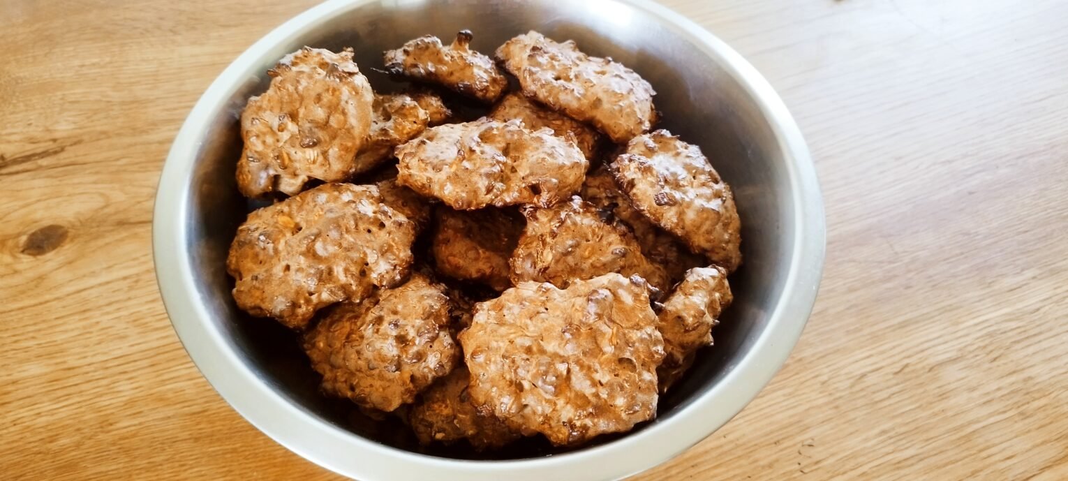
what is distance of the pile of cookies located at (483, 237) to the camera 35.6 cm
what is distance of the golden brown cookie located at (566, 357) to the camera 30.1 cm
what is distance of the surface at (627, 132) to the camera 36.4 cm
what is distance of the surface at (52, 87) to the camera 46.0 cm
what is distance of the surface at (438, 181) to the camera 32.4 cm
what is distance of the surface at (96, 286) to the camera 39.8 cm
